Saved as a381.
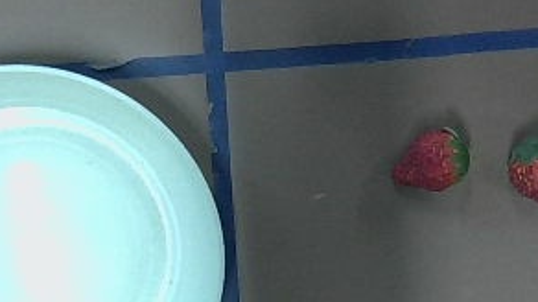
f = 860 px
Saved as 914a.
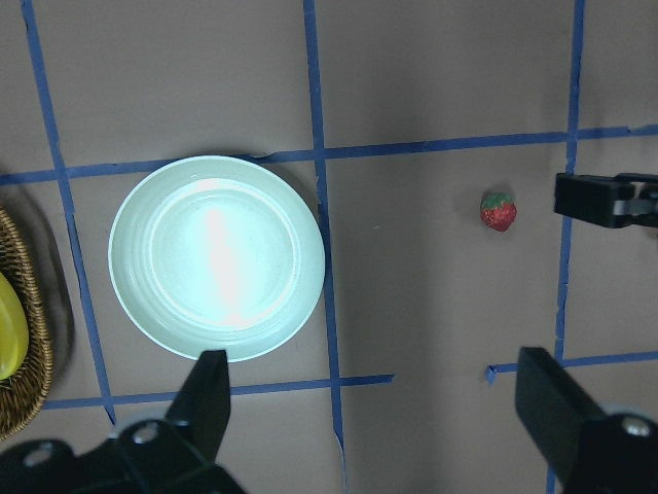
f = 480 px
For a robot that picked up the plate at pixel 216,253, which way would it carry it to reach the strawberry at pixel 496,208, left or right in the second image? right
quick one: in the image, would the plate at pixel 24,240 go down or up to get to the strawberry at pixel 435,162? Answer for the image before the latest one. up
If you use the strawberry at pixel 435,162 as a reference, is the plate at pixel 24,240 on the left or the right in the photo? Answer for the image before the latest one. left
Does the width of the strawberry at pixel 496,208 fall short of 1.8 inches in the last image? yes
